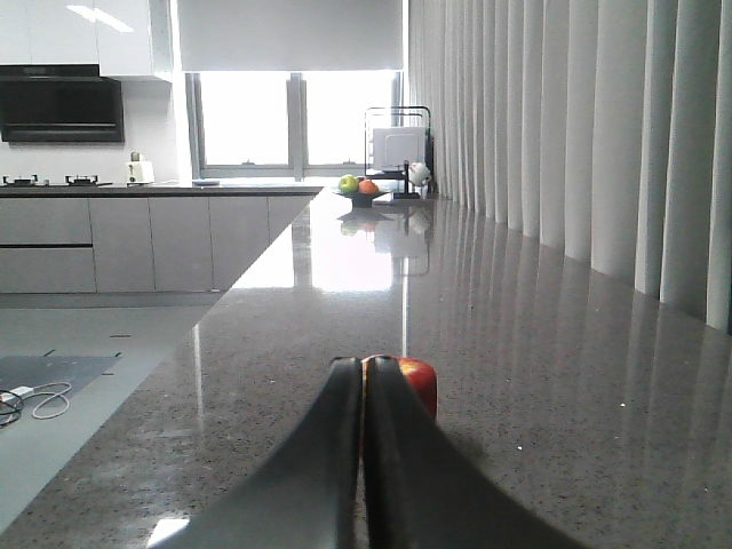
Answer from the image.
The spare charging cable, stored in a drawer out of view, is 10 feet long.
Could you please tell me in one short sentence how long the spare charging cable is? The spare charging cable is 10 feet long.
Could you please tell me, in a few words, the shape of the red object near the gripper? Roughly round
Am I right that the surface at <452, 90> is closer to the camera than the surface at <95, 471>, or not? True or false? false
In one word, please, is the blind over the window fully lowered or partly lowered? Partly
I want to know how far the surface at <452, 90> is from the surface at <542, 190>. I get 1.30 m.
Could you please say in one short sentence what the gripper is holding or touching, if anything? The gripper seems to be at or just in front of a red, rounded object, but I can't tell whether it is touching it.
What's the distance between the surface at <463, 192> and the counter seen at <538, 378>? About 1.91 m.
